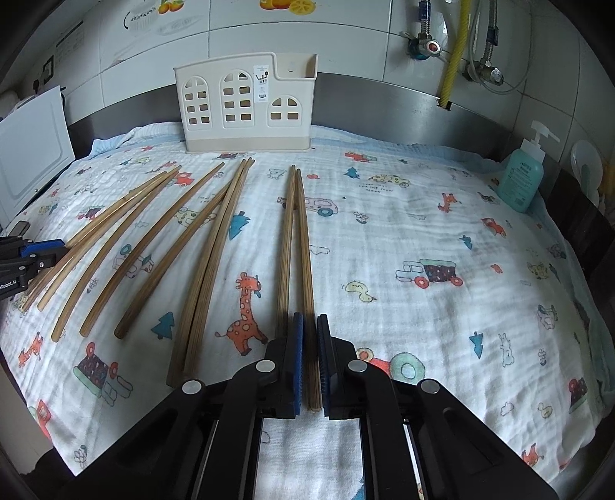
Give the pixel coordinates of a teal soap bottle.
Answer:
(521, 181)

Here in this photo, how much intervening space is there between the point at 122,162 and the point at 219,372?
0.413 m

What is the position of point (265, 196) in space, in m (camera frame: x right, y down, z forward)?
(-0.039, -0.062, 0.217)

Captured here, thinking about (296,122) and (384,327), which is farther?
(296,122)

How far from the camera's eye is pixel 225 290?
142 millimetres

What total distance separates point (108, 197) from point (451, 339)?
389 mm

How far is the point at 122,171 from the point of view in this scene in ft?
0.889

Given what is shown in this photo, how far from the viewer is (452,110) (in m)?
0.315

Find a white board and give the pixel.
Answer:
[30,153]

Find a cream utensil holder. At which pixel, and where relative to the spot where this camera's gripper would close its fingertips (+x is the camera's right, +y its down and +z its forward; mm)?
(245, 104), offset (-79, -238, 118)

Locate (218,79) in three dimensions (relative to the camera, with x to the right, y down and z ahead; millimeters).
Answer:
(-112, -230, 217)

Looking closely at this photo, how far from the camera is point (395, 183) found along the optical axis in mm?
252

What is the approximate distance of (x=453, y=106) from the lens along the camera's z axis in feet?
1.012

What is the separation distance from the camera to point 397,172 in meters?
0.276

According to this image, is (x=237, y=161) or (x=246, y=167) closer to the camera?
(x=246, y=167)

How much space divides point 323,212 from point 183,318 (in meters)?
0.141

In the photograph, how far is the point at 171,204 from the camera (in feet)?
0.675

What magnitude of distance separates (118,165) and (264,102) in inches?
11.03

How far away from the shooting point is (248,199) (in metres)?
0.210
